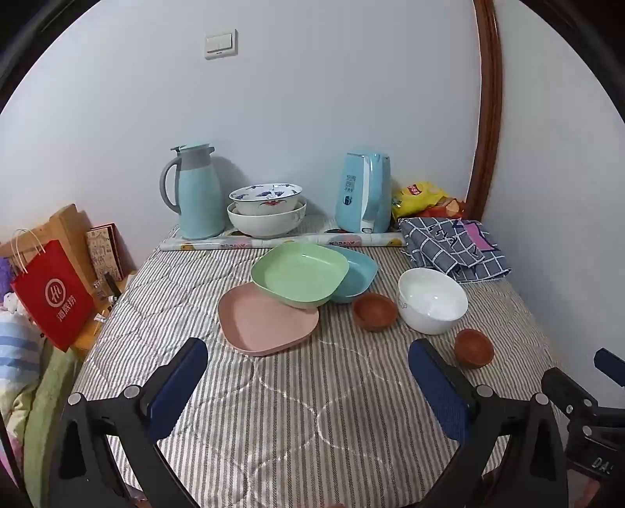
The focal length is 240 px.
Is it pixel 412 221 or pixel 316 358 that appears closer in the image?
pixel 316 358

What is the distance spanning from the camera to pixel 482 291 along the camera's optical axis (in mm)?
422

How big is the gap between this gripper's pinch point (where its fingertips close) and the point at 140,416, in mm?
96

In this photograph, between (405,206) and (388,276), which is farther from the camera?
(405,206)

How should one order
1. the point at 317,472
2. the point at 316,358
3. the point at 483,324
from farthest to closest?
the point at 483,324, the point at 316,358, the point at 317,472

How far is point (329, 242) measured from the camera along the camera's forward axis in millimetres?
531

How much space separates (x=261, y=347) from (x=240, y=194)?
0.423 metres

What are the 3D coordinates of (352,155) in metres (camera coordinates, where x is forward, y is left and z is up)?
(0.514, -0.104, 0.272)

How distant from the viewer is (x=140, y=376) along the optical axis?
26.4 centimetres

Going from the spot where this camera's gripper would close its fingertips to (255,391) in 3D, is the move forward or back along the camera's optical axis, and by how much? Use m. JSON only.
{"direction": "forward", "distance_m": 0.138}

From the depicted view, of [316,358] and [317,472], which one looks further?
[316,358]

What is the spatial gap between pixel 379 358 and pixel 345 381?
62mm

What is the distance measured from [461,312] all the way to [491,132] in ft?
2.121

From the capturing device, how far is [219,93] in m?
0.480

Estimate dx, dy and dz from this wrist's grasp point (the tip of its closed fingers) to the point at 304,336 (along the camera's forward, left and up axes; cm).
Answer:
(18.2, 0.6, -5.2)

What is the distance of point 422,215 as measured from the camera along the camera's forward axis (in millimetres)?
593

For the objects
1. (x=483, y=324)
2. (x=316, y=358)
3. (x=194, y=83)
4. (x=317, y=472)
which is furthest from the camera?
(x=194, y=83)

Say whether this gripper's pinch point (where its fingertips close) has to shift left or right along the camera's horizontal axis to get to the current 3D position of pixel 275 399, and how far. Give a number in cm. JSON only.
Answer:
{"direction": "left", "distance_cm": 4.1}

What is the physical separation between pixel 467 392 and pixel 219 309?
34.4 centimetres

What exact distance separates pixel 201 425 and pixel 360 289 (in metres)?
0.334

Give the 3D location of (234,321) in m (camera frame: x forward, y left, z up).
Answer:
(0.359, 0.116, -0.079)

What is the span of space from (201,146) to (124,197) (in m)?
0.395

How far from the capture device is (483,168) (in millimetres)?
586

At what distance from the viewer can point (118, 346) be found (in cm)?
29.9

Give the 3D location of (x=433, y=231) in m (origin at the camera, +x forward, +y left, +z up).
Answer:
(0.504, -0.290, 0.094)

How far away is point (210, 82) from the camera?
457mm

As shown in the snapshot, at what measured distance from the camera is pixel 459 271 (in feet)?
1.498
